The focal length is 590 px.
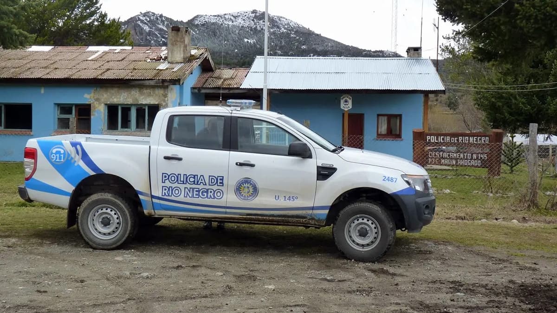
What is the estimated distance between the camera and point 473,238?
901 cm

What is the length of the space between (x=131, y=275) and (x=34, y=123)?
1767 centimetres

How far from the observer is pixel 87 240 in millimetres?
7621

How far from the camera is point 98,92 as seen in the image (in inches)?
859

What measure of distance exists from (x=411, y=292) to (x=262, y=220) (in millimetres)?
2189

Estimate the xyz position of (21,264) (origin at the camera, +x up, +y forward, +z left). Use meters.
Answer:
(-1.24, 6.78, 2.95)

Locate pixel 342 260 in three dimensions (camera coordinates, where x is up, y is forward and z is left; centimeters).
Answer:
(-129, 730, -79)

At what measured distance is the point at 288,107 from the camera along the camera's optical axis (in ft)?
80.8

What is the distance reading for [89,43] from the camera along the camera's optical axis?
48.1 meters

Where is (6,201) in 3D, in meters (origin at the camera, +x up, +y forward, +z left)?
(-0.90, 11.90, 5.49)

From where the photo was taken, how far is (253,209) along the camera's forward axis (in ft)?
24.2

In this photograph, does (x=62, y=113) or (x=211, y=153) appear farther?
(x=62, y=113)

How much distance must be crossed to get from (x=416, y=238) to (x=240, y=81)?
644 inches

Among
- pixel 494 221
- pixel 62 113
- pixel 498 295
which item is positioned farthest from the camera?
pixel 62 113

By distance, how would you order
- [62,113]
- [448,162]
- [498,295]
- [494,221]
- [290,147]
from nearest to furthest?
[498,295] → [290,147] → [494,221] → [448,162] → [62,113]

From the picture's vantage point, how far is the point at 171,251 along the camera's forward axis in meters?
7.68

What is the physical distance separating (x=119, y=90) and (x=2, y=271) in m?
15.9

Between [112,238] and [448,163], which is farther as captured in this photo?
[448,163]

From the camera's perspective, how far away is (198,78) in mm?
24594

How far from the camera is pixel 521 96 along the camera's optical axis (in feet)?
85.5

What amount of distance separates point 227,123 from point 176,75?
1385cm

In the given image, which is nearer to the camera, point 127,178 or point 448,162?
point 127,178

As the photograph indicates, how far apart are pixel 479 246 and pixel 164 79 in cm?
1472
